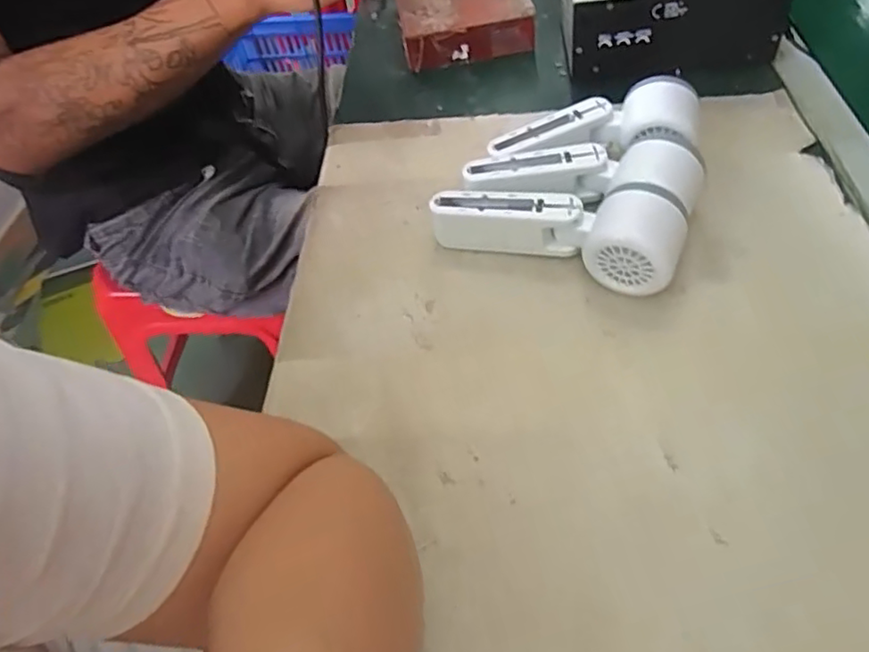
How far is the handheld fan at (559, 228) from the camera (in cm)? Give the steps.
Endpoints: (433, 232), (687, 232)
Physical size: about 17.3 cm
Apparent size = 687 - 433 = 254 px
Focal length: about 610 px
Distance = focal length * physical size / apparent size = 610 * 17.3 / 254 = 41.5 cm
